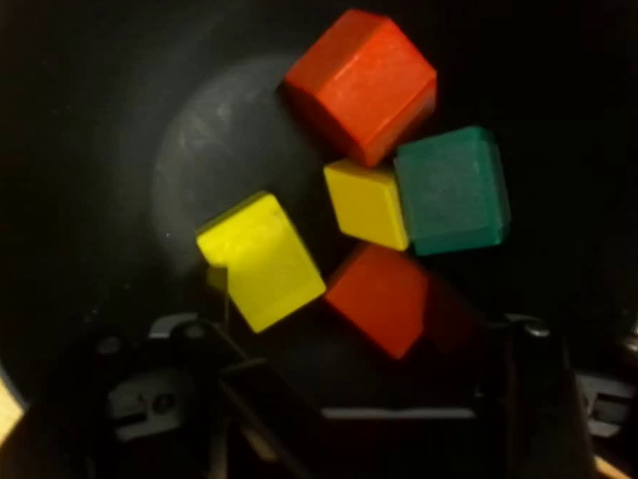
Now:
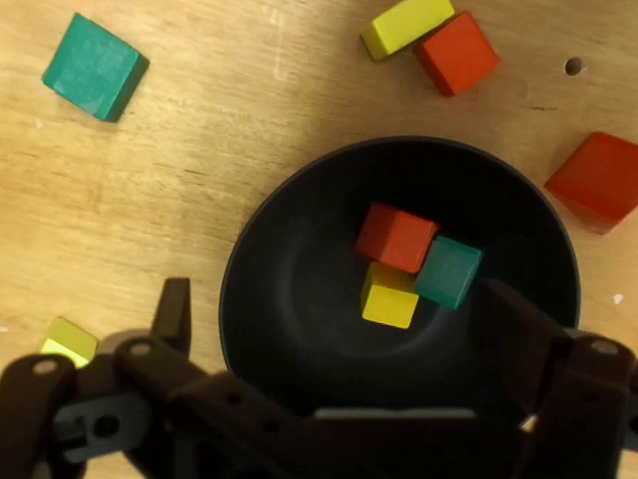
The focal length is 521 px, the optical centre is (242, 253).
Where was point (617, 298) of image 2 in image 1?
hidden
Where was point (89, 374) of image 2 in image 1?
on the gripper
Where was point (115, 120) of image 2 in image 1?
out of view
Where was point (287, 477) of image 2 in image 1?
on the gripper
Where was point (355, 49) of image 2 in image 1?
out of view
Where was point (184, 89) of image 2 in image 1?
out of view
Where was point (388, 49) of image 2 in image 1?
out of view
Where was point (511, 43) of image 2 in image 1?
out of view
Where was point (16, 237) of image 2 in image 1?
out of view
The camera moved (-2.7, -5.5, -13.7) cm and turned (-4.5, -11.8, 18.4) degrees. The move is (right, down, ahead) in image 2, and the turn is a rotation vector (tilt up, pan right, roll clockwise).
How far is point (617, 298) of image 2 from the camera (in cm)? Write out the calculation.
Same point in image 1: hidden, so can't triangulate
Depth: about 31.3 cm
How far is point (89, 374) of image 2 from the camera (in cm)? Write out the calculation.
Same point in image 1: it moves with the camera, so can't triangulate
Depth: about 11.2 cm
